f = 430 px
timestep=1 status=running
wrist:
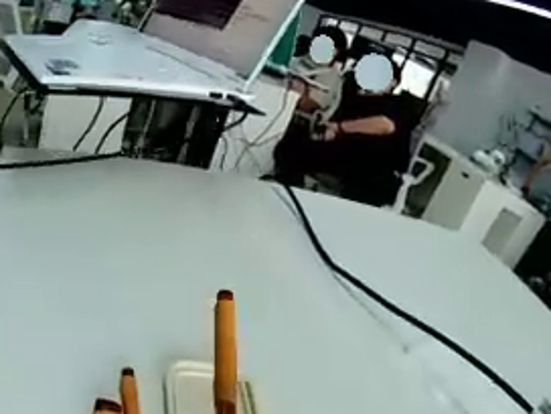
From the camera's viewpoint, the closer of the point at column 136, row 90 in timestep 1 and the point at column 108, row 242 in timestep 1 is the point at column 108, row 242 in timestep 1.
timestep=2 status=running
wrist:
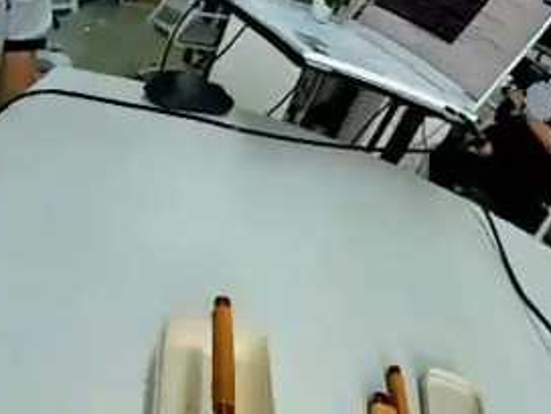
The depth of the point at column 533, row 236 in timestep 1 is 3.459m.
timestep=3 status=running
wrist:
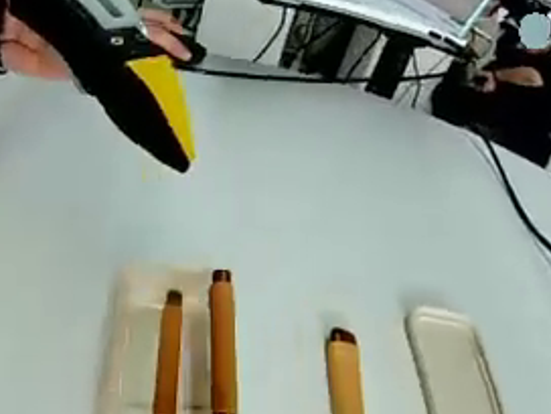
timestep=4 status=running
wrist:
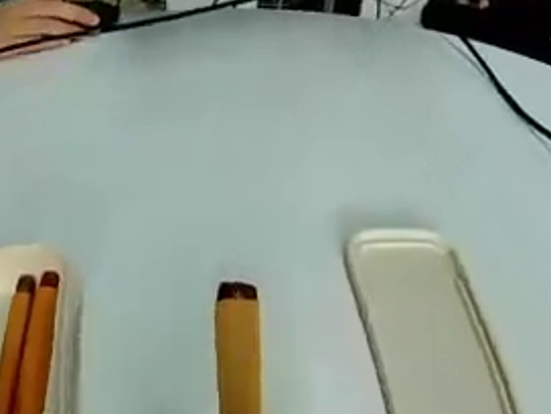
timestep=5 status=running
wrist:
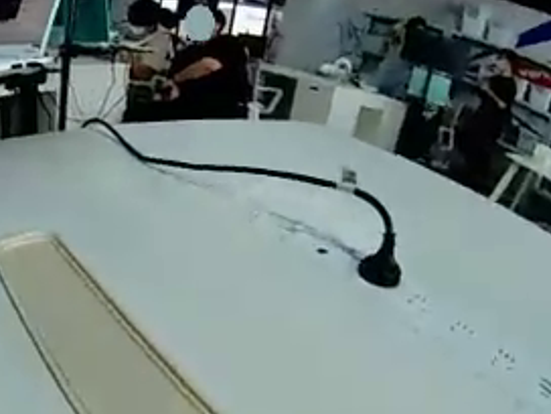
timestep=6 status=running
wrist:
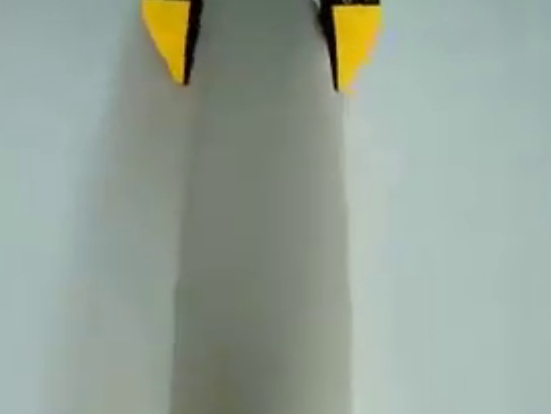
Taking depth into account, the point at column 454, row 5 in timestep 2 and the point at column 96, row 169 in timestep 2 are 0.547m apart.
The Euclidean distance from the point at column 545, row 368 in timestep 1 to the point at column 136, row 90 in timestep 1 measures 0.626m.
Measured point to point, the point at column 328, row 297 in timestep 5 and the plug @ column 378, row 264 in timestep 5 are 0.061m apart.
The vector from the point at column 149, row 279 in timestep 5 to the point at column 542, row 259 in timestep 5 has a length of 0.549m.
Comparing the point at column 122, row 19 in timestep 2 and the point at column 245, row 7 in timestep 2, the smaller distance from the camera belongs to the point at column 245, row 7 in timestep 2.
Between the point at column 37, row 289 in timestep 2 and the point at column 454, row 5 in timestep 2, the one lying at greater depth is the point at column 454, row 5 in timestep 2.
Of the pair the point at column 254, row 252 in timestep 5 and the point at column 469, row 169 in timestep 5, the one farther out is the point at column 469, row 169 in timestep 5.
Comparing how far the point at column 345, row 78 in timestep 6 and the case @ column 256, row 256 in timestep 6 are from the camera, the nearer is the case @ column 256, row 256 in timestep 6.
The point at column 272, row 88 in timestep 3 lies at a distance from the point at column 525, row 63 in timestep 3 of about 2.196m.
